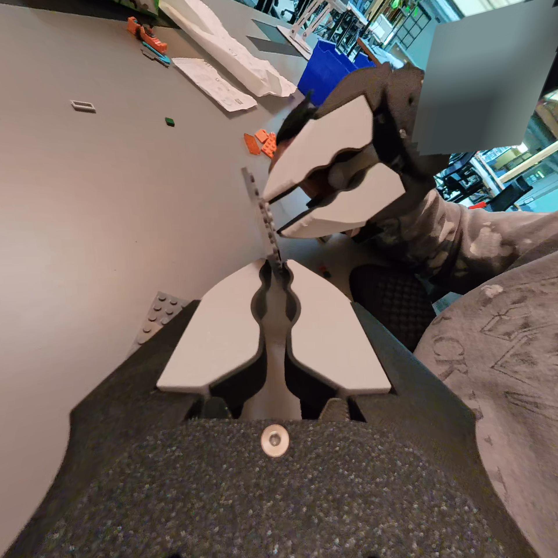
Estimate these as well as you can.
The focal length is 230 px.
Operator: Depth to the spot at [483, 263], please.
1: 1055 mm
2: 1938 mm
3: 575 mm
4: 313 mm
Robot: 4
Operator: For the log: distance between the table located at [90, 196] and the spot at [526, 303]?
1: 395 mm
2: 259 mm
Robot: 1
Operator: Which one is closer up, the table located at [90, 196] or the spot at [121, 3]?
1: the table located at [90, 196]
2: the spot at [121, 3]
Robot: 1
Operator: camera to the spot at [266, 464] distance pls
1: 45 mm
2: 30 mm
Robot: 1
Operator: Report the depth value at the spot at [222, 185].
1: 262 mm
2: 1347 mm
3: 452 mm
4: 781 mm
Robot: 1
